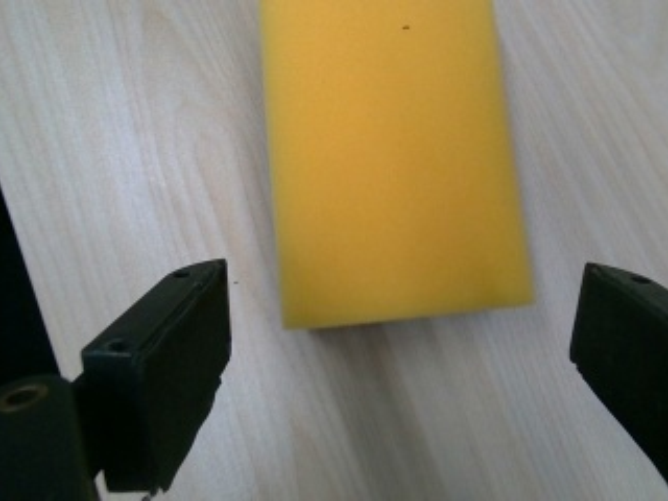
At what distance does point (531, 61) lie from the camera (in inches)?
6.42

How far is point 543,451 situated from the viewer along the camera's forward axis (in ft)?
0.490

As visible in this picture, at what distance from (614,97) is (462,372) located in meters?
0.115

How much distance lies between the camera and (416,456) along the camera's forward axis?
0.152 m

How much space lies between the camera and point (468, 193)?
4.95 inches

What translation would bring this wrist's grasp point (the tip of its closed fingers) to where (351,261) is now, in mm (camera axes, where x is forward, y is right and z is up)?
(13, -9, 3)

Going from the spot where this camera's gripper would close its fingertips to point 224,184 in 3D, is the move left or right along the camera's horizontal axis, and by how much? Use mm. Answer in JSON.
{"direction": "left", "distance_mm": 53}

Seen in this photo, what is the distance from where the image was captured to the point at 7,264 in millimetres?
278

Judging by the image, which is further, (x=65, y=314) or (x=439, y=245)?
(x=65, y=314)

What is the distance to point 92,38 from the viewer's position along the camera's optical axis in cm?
16.9

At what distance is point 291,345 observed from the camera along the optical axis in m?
0.156

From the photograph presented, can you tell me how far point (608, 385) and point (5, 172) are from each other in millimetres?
193

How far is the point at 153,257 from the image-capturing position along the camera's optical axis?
0.161 metres

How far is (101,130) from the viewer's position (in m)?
0.165

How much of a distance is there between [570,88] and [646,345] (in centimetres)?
12.4

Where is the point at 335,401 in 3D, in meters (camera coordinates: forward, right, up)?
(0.154, 0.000, -0.051)

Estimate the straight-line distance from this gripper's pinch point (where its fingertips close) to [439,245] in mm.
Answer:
21

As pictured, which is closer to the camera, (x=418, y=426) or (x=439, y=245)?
(x=439, y=245)

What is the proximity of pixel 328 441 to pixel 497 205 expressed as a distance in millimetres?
95

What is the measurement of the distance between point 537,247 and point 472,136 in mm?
53

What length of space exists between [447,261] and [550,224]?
0.057 m

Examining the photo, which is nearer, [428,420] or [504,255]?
[504,255]

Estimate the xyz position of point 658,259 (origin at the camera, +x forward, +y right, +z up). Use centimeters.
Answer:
(15.4, 11.5, -0.3)

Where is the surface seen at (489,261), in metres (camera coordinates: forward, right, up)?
(0.124, 0.043, -0.003)

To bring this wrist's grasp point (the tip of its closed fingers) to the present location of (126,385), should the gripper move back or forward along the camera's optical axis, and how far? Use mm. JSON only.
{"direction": "back", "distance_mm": 54}
